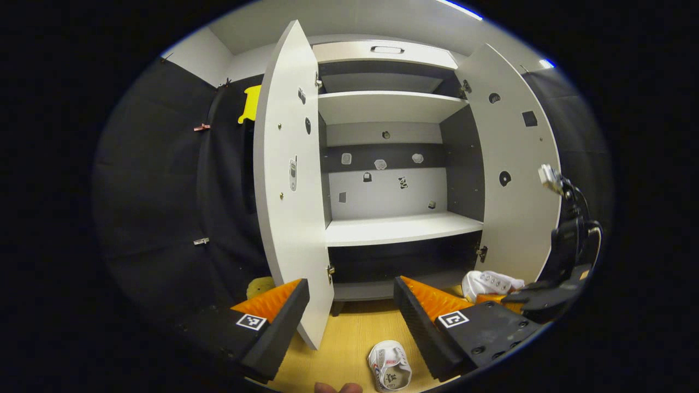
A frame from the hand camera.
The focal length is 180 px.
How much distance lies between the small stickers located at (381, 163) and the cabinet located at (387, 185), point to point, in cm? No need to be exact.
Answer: About 10 centimetres
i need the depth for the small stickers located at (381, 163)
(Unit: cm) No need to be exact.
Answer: About 67 centimetres
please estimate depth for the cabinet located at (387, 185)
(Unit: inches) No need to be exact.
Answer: About 27 inches
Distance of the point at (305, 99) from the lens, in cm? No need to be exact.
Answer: About 30 centimetres
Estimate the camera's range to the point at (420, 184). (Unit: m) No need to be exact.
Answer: About 0.68 metres
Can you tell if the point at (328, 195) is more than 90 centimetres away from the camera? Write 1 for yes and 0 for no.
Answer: 0
